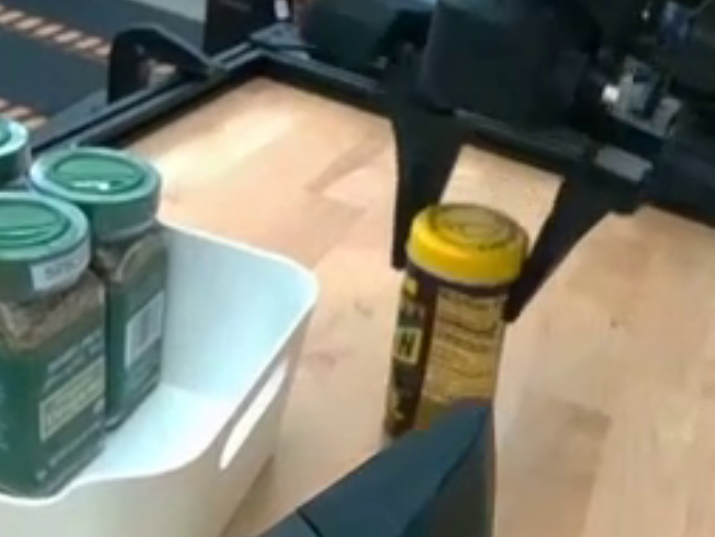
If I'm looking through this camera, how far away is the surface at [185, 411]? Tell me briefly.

42.4 cm from the camera.

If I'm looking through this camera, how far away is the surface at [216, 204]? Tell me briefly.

59.4 cm from the camera.

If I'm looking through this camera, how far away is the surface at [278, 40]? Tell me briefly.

80.1 cm from the camera.

